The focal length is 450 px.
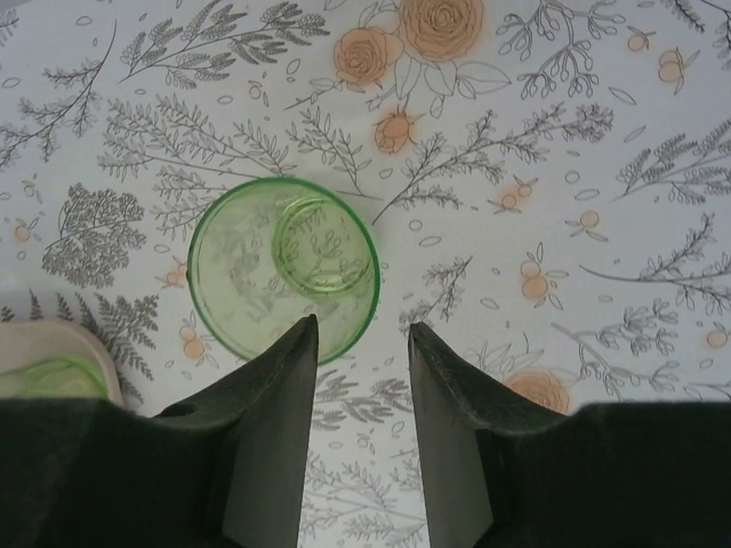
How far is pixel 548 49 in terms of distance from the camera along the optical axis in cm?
20.9

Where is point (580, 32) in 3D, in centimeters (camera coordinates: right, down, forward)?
(9.9, -11.1, 20.6)

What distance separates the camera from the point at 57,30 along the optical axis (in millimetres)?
237

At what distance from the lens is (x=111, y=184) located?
25.0cm

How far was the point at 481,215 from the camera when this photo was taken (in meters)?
0.227

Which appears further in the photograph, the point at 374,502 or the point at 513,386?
the point at 374,502

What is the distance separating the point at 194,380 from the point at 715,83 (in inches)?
12.21

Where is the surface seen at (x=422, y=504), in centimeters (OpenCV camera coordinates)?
(3.2, 13.8, 26.5)

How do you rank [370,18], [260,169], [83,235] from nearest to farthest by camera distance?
[370,18] < [260,169] < [83,235]

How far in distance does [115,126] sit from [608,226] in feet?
0.865

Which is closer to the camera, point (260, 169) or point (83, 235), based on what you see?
point (260, 169)

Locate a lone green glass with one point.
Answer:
(283, 268)

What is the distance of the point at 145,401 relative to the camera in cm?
27.6

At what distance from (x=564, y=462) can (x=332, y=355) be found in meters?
0.135

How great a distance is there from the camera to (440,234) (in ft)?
0.761

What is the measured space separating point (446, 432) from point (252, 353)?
11.5 centimetres

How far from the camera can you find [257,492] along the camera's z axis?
70 millimetres

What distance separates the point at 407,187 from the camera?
0.229 m
